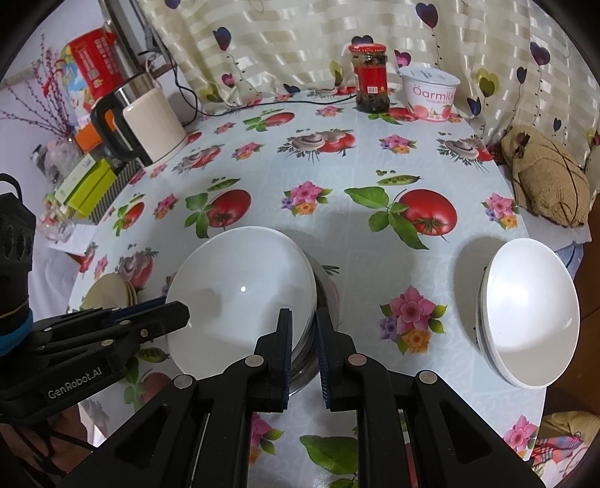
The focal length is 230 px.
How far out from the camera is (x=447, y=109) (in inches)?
11.17

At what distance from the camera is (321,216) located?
0.246 m

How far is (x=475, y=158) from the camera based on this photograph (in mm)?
243

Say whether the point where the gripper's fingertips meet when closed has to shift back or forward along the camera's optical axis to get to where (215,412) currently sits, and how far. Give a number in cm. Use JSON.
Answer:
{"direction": "back", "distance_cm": 7.7}

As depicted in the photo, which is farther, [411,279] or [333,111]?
[333,111]

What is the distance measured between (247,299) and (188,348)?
0.062 m

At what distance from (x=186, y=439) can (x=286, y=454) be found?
0.451ft

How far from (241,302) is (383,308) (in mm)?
117

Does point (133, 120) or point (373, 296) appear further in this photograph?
point (133, 120)

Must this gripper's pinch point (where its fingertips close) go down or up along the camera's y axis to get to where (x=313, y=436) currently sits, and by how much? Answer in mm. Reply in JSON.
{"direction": "down", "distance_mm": 102}

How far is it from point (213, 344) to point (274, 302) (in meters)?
0.058

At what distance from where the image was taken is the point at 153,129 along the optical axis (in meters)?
0.384

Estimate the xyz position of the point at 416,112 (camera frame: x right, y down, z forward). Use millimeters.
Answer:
(211, -257, 318)

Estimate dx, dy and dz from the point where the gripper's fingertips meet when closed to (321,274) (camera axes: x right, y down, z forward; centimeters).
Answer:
(1.5, -2.3, 3.9)

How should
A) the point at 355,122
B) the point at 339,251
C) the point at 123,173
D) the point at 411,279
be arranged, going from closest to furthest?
1. the point at 411,279
2. the point at 339,251
3. the point at 355,122
4. the point at 123,173

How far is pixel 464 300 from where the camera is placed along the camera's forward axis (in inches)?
6.38

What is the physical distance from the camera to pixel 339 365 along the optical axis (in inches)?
3.03

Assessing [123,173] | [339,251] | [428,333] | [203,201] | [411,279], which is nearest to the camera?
[428,333]

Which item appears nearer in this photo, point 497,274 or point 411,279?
point 497,274

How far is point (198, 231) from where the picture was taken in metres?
0.282

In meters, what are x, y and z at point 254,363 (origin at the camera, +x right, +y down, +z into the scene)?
(-0.016, 0.039, 0.076)

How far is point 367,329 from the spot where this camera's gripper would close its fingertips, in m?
0.074

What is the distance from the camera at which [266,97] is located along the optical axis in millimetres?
497

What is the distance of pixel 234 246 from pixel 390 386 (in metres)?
0.143

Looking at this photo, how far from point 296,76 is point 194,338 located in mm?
558

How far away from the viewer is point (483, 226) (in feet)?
0.625

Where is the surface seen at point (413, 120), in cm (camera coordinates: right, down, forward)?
(20.3, -24.0, 32.2)
